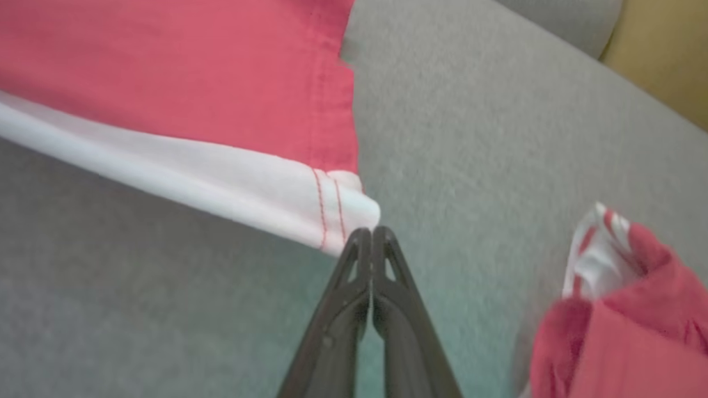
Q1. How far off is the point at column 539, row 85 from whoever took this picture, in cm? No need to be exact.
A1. About 22 centimetres from the camera.

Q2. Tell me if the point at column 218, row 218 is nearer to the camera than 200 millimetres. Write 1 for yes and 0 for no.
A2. 1

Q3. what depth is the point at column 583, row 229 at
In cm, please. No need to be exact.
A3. It's about 16 centimetres away.

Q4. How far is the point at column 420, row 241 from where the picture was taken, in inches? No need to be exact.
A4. Close to 6 inches.

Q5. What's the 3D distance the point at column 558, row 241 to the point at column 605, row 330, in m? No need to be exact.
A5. roughly 0.06 metres

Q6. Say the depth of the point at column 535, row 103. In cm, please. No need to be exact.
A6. Roughly 21 centimetres.

